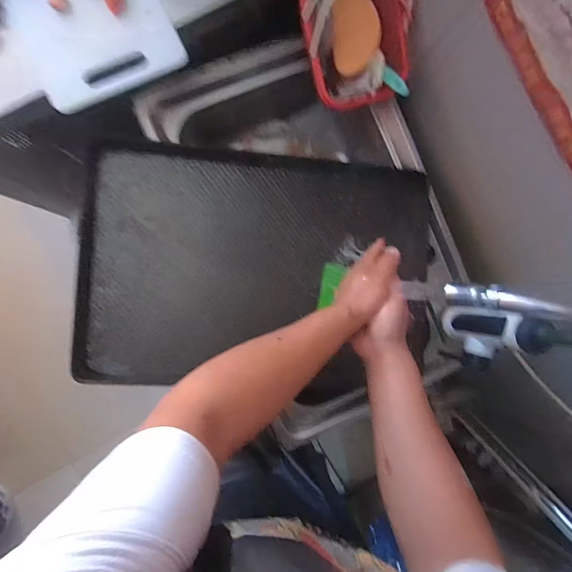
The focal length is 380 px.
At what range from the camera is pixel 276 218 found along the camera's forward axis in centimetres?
68.4

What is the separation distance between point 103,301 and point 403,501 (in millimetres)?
524

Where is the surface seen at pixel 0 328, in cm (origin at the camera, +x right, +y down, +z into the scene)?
(-111.9, 16.5, 147.5)

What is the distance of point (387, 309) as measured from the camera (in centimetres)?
47.4

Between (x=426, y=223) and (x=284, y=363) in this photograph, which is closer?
(x=284, y=363)

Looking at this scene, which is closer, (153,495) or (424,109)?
(153,495)

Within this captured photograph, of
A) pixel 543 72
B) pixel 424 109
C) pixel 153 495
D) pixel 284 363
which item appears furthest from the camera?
pixel 424 109

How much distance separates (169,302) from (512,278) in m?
0.629

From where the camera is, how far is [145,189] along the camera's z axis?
2.090 ft

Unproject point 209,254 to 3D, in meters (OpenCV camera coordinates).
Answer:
(-0.135, -0.056, 0.665)

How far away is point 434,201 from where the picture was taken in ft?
2.298

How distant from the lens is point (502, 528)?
0.961 m

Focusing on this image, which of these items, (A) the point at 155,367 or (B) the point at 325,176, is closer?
(A) the point at 155,367

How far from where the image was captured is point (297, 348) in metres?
0.430

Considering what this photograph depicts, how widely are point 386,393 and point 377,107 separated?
519 mm

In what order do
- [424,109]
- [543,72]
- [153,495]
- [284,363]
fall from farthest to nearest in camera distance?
[424,109] → [543,72] → [284,363] → [153,495]

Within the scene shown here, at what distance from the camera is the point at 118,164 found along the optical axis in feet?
2.034

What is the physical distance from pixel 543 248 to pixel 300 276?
0.398 metres

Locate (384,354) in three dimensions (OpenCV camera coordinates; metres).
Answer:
(0.124, 0.087, 0.476)

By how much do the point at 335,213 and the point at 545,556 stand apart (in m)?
0.939

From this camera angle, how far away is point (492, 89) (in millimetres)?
551

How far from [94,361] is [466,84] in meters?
0.736

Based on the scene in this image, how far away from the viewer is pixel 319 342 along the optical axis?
450 millimetres
